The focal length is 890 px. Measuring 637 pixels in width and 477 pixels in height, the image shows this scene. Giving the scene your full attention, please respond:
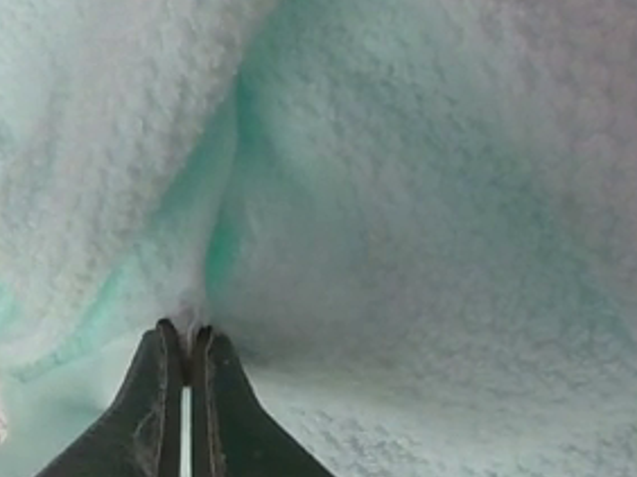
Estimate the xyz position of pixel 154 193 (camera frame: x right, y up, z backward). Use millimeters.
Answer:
(-27, 8, -144)

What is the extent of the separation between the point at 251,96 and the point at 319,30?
0.017 m

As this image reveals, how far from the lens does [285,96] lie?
14.5 centimetres

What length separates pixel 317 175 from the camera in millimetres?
147

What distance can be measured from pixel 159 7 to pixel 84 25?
0.037 metres

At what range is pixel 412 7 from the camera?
0.419 feet

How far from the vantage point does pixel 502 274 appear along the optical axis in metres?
0.137

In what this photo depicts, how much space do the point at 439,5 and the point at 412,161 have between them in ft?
0.084

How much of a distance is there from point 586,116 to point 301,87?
0.150 ft

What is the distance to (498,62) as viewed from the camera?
0.121m

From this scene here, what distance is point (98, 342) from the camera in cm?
16.9

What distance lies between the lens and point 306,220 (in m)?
0.150

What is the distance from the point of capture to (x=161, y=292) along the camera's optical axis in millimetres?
154

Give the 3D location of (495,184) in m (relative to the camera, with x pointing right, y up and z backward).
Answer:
(0.025, 0.008, -0.133)

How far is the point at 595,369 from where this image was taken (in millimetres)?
133

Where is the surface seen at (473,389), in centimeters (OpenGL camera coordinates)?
(2.4, -2.4, -14.2)

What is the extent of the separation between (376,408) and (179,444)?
0.062 m
